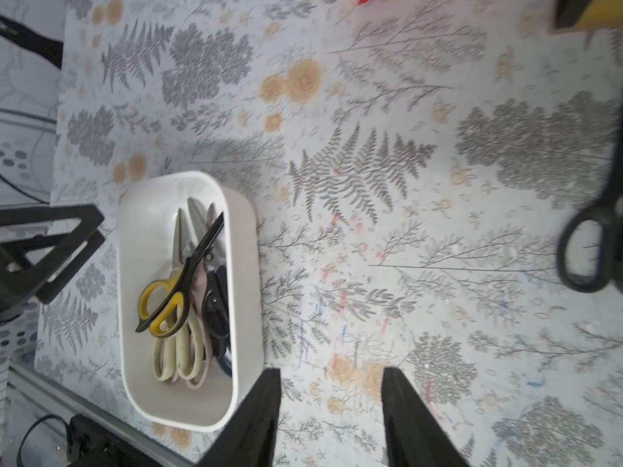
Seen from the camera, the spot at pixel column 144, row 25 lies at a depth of 40.9cm.
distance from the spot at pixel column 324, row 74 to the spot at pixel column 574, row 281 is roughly 29.8cm
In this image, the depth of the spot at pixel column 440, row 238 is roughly 24.0cm.
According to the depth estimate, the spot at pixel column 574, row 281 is 19.8cm from the camera.
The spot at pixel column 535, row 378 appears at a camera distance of 20.8cm.
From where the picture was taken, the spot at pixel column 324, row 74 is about 29.0cm away.
